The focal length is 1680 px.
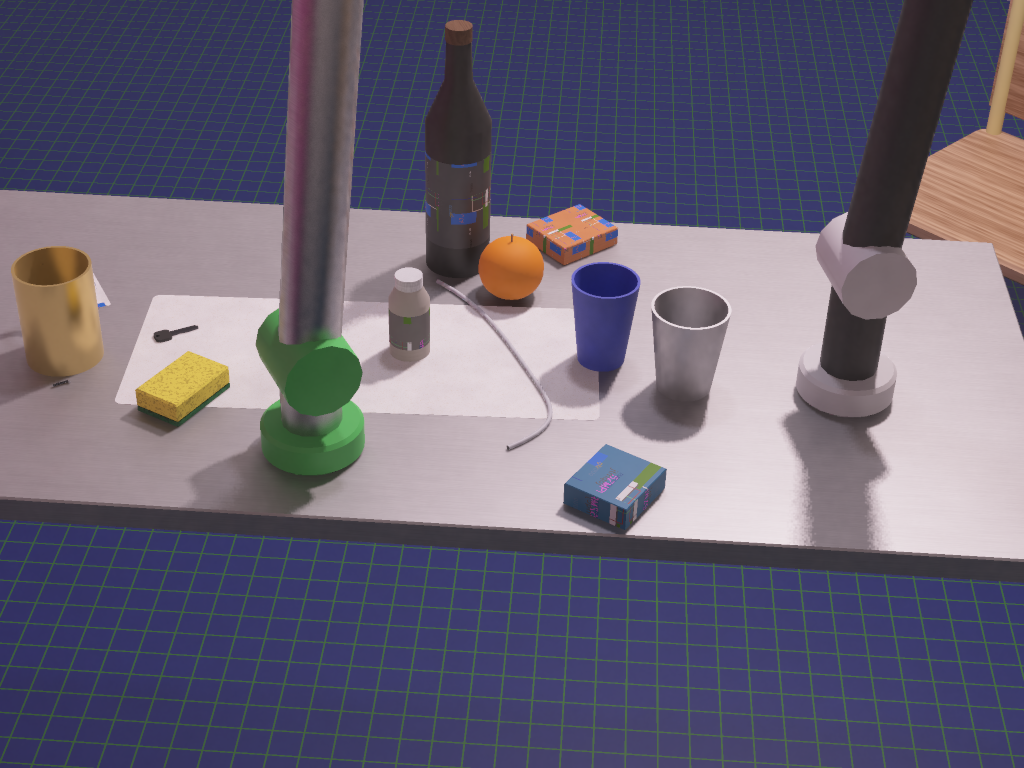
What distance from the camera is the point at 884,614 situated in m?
2.746

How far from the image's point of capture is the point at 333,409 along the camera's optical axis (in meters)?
1.636

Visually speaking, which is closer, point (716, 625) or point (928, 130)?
point (928, 130)

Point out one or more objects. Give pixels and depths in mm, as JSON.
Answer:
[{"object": "key", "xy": [169, 334], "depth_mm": 1859}, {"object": "bottle", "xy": [409, 317], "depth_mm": 1799}]

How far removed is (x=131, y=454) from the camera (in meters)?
1.689

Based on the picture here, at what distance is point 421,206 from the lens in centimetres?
381.2

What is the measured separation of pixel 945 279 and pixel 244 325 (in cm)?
82.8

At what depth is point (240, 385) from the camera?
5.871ft

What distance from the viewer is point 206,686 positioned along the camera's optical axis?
258.0 cm

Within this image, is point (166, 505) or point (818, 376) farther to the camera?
point (818, 376)

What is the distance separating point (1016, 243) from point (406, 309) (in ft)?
4.660

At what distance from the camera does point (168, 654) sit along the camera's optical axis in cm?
263.4

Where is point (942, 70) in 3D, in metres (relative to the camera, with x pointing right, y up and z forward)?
(0.402, 0.292, 1.564)

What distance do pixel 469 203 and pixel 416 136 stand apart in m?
2.215

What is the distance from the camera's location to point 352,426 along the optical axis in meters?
1.677

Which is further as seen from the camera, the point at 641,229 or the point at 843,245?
the point at 641,229

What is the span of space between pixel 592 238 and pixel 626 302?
261 mm

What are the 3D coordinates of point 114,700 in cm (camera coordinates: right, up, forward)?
(-60.5, -48.2, 255.1)
